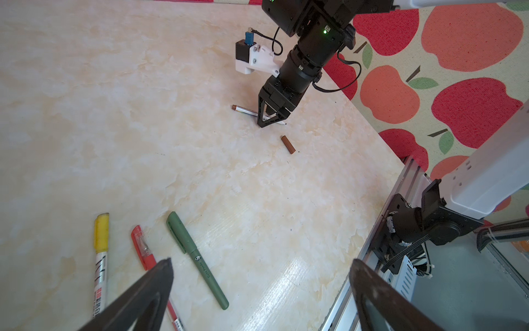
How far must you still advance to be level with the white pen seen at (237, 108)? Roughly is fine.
34 cm
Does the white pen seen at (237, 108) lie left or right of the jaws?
left
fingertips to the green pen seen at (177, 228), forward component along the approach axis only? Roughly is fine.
13 cm
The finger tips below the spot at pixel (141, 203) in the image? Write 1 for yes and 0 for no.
1
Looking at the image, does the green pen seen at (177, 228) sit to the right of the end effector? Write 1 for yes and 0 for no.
0
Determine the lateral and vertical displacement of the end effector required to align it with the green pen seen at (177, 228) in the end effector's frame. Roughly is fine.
left 11 cm, down 10 cm
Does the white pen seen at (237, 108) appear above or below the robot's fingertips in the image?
above
